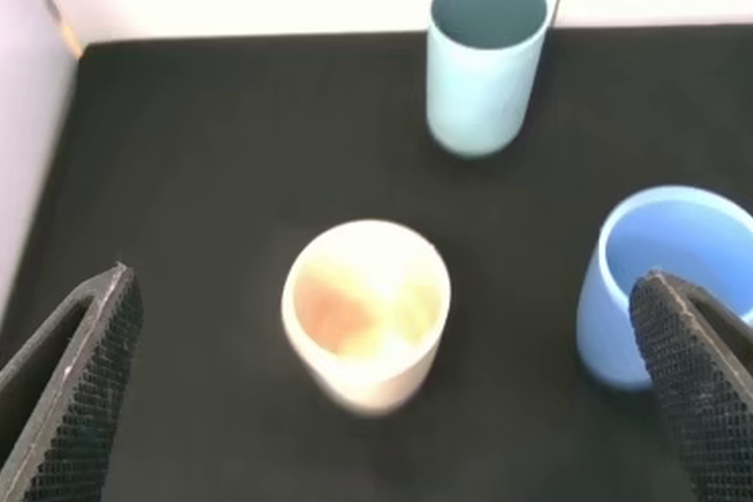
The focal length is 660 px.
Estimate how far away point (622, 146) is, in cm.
44.8
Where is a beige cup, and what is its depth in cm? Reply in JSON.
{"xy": [367, 341], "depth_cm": 40.8}
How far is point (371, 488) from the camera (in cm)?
37.3
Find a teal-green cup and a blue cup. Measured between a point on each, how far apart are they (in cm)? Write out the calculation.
Teal-green cup: at (480, 59), depth ≈ 37.2 cm
Blue cup: at (612, 326), depth ≈ 32.6 cm
Gap in the image plane ≈ 16.2 cm
Depth gap = 37.2 − 32.6 = 4.6 cm
Straight-line distance = √(gap in the image plane² + depth gap²) = √(16.2² + 4.6²) = 16.8 cm
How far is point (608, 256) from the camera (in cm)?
33.5
